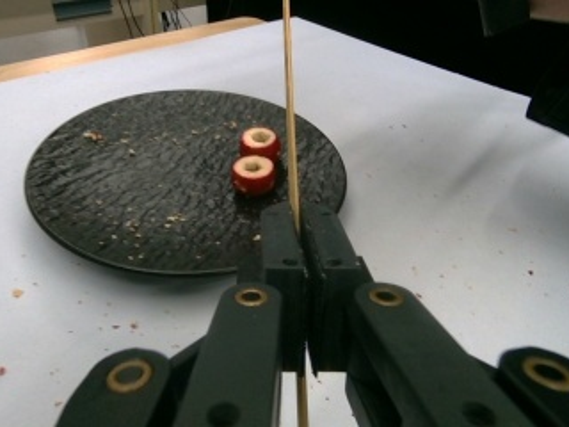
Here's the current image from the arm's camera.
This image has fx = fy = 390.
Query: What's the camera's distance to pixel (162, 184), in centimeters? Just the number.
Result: 25.3
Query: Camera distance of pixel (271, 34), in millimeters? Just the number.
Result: 542
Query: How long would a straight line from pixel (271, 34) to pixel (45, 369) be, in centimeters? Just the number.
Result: 50.4
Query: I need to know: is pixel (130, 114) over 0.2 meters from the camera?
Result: Yes
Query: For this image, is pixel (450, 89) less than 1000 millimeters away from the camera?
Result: Yes
